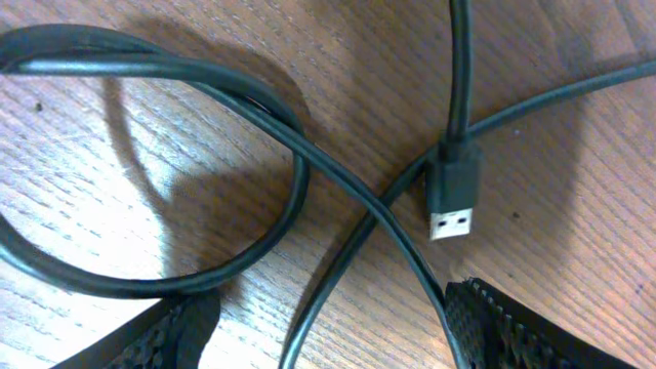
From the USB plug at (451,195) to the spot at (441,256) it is 1.0 in.
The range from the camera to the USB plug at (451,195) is 3.7 in.
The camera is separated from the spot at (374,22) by 3.5 in.
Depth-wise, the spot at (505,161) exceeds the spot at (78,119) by 0.9 in.
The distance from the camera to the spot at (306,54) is 3.5 in.
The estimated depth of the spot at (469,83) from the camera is 3.7 in.
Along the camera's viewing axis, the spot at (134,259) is 3.6 in out.
